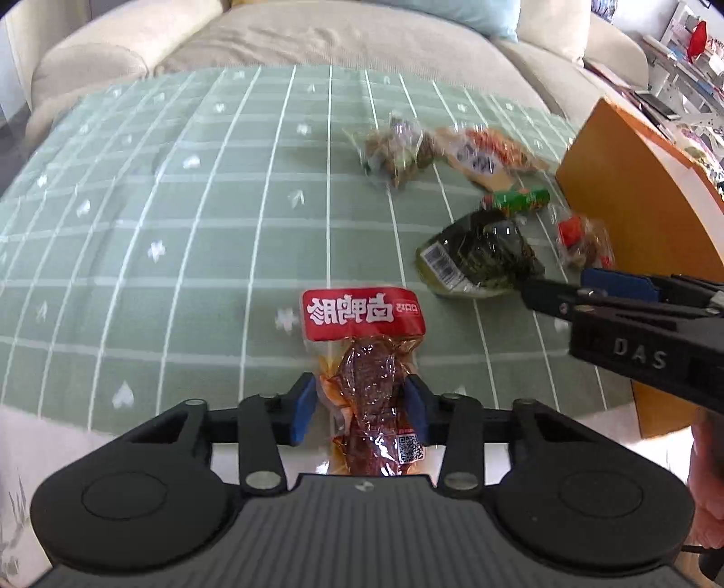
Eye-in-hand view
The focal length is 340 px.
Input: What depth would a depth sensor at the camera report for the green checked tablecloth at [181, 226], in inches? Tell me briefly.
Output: 8.3 inches.
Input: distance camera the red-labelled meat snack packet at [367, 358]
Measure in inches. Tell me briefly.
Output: Somewhere near 6.0 inches.
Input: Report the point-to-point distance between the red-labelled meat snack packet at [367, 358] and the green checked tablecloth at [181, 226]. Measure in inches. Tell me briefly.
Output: About 6.4 inches.
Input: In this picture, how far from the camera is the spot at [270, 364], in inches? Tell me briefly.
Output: 6.9 inches or so.
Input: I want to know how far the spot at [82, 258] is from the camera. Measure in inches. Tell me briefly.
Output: About 7.2 inches.
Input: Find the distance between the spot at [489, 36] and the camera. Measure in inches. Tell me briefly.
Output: About 26.3 inches from the camera.
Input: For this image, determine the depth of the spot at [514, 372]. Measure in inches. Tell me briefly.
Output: Looks like 7.6 inches.
